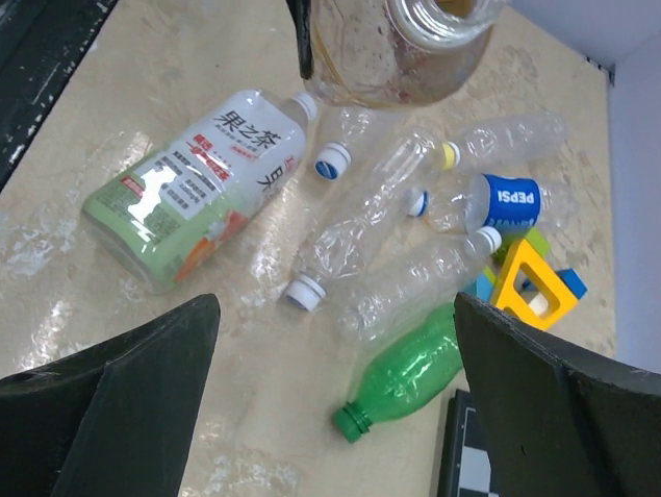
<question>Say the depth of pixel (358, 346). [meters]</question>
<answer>roughly 0.393 meters</answer>
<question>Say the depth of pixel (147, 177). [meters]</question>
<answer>roughly 0.288 meters</answer>
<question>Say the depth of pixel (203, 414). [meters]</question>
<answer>roughly 0.329 meters</answer>
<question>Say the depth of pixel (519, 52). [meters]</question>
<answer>roughly 0.637 meters</answer>
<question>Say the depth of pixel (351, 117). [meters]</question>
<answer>roughly 0.424 meters</answer>
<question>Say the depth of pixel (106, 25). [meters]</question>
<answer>roughly 0.389 meters</answer>
